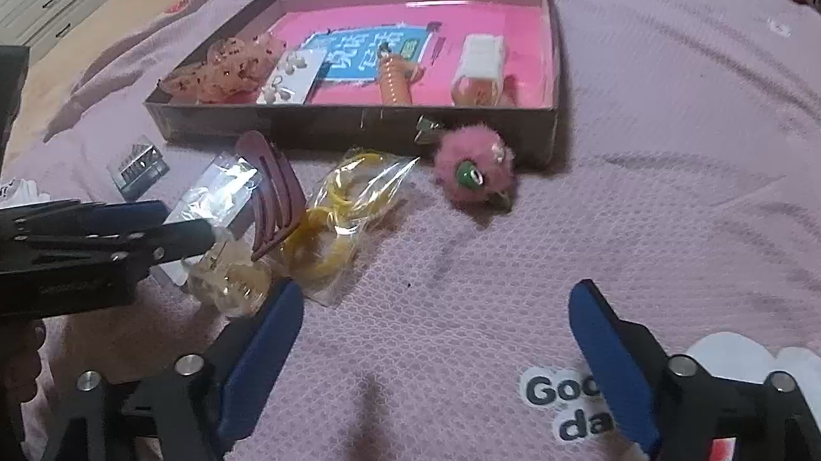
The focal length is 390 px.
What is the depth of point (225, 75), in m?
0.273
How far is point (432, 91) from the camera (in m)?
0.267
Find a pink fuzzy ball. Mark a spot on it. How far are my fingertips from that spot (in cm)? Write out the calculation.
Where the fingertips would meet: pixel (439, 290), depth ≈ 12.9 cm
Pink fuzzy ball: pixel (477, 144), depth ≈ 18.4 cm
Forward = object depth - fingertip depth = 18.4 - 12.9 = 5.5 cm
Right of the fingertips ≈ 1.8 cm
Down from the fingertips ≈ -5.4 cm
Total distance = sqrt(forward^2 + right^2 + down^2) = sqrt(5.5^2 + 1.8^2 + (-5.4)^2) = 7.9 cm
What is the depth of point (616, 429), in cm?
11.9
